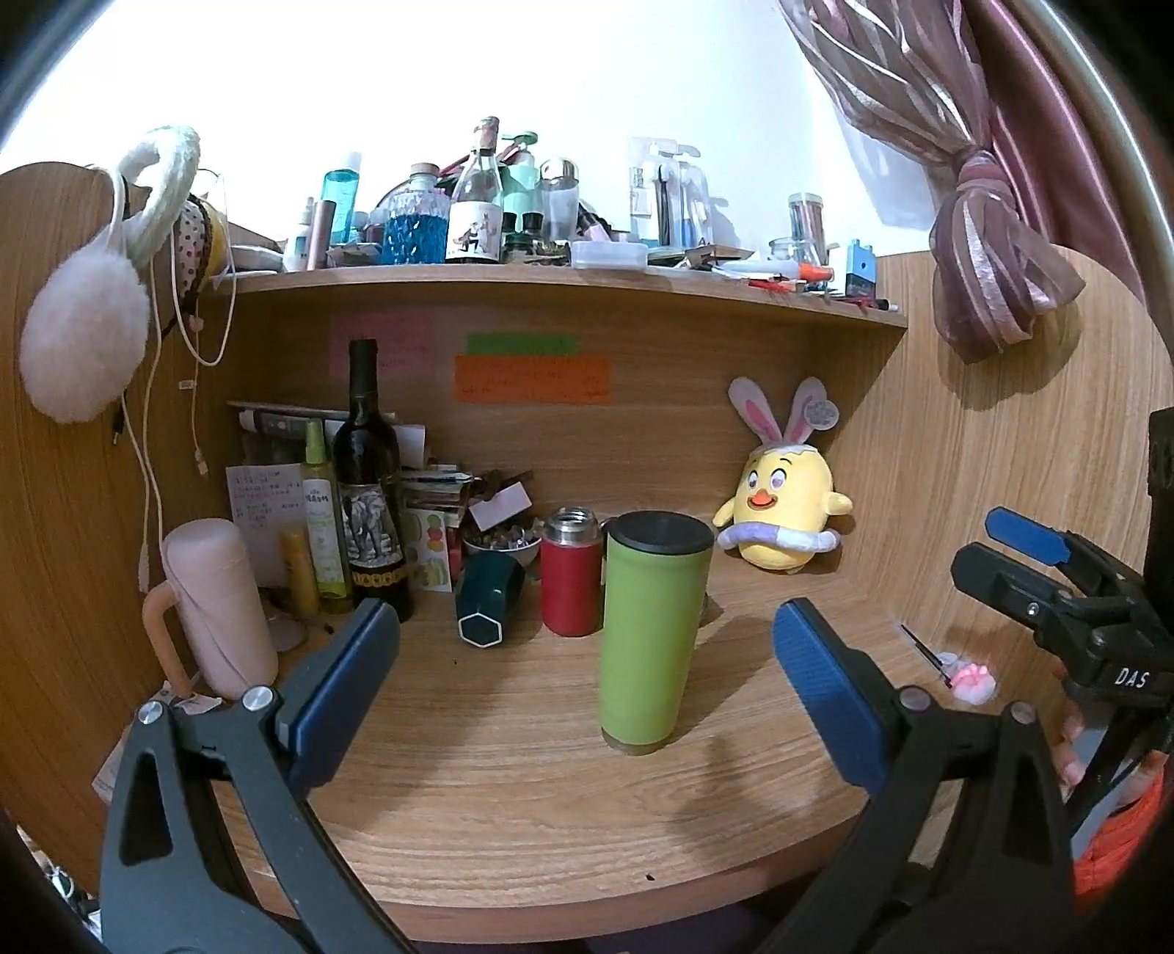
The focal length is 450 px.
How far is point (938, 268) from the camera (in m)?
0.302
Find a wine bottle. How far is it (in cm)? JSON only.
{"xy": [366, 478], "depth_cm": 39.2}
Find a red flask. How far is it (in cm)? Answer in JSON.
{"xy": [571, 573], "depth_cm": 42.7}
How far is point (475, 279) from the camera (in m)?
0.341
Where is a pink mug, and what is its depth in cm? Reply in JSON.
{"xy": [217, 609], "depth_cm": 25.1}
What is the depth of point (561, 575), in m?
0.429
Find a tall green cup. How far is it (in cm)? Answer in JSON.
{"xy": [650, 630], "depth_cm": 26.2}
